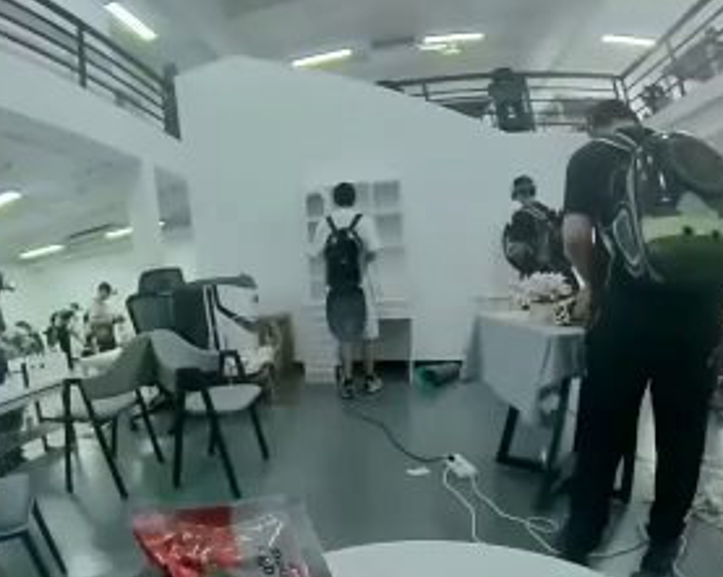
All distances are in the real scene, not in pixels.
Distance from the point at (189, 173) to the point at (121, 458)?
~143.8 inches
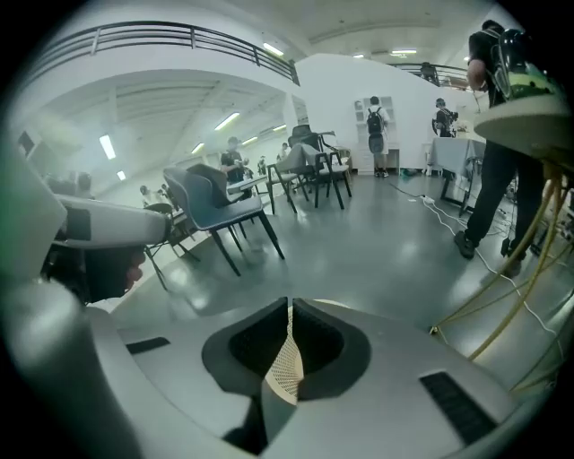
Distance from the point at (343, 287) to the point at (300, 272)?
~11.3 inches
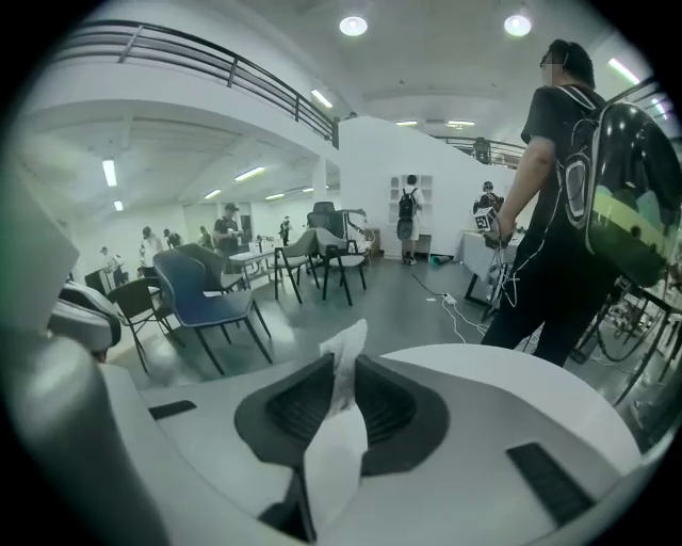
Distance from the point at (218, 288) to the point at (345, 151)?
~178.4 inches
